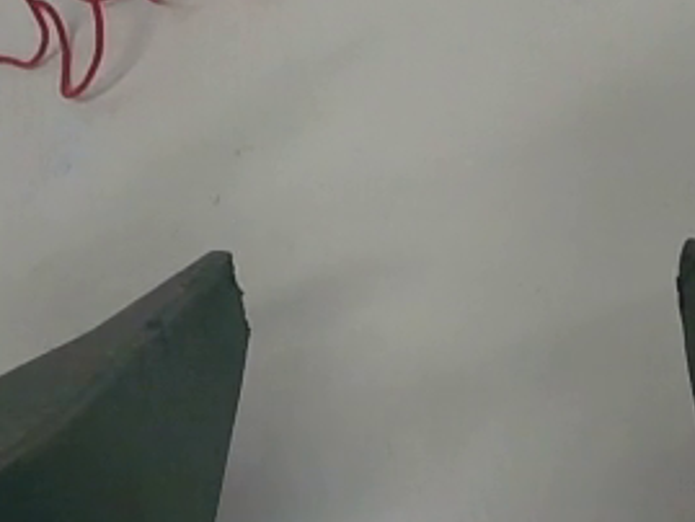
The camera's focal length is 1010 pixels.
Operator: Is it the case that point (334, 135) is closer to the camera than point (37, 502)?
Robot: no
Operator: Is it the case that point (280, 257) is closer to the camera than point (518, 288)?
Robot: no
Operator: How far off is point (272, 458) from whoever took this picture?
Robot: approximately 29.8 centimetres
Operator: camera to point (298, 130) distance pls
Robot: approximately 31.5 centimetres
